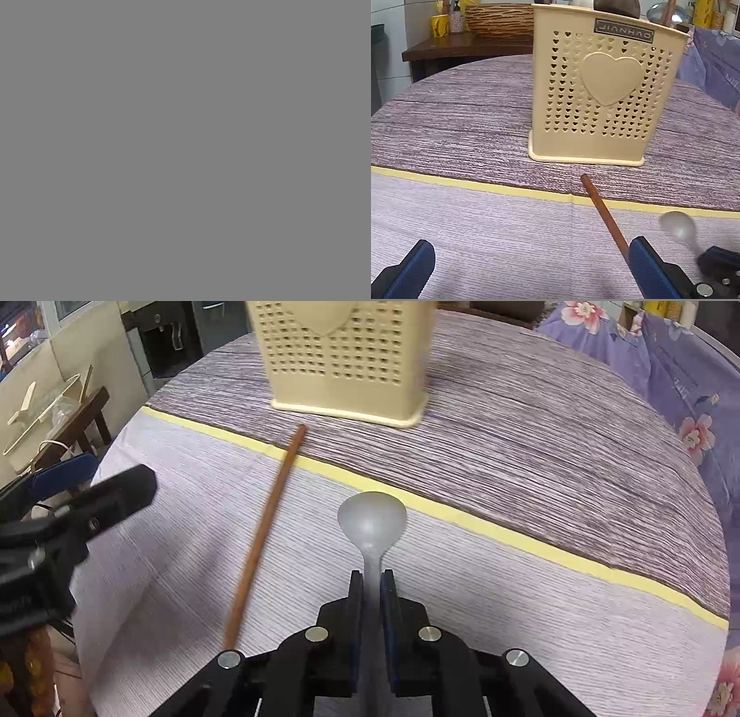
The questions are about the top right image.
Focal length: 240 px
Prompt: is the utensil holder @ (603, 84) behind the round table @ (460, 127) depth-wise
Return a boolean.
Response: false

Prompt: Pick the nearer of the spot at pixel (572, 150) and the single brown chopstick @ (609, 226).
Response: the single brown chopstick @ (609, 226)

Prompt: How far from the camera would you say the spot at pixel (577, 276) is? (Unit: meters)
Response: 0.15 meters

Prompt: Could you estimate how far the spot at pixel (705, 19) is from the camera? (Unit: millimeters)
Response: 928 millimeters

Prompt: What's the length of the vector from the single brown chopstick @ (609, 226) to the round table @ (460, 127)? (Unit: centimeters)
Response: 21 centimeters

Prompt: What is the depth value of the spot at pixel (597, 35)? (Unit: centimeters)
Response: 18 centimeters

